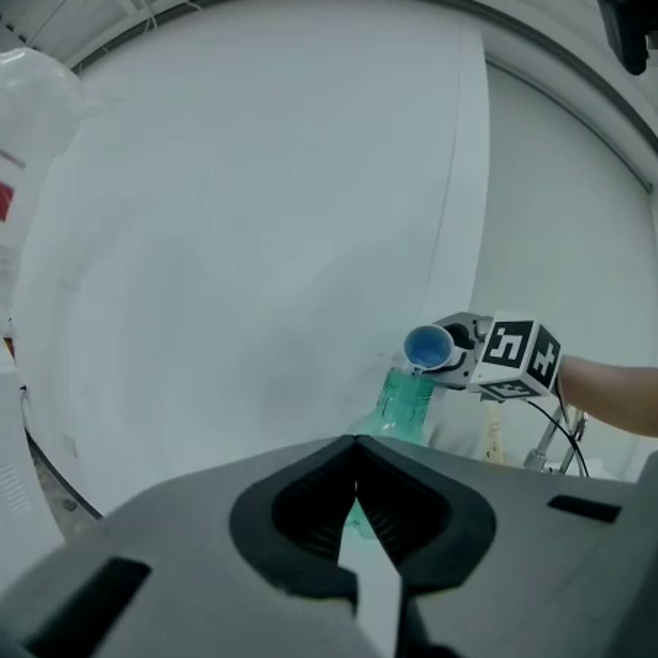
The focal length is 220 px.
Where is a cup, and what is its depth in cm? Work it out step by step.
Position in the image: (428, 345)
Endpoints: (407, 359), (451, 337)
Size in pixels = sqrt((451 - 407)^2 + (359 - 337)^2) = 49 px
Physical size: about 7.5 cm
Distance = focal length * physical size / size in pixels = 220 * 7.5 / 49 = 33.7 cm
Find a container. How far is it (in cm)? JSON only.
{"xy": [399, 402], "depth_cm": 26.3}
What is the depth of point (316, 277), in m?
0.40
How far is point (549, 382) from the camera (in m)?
0.19
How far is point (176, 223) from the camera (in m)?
0.38
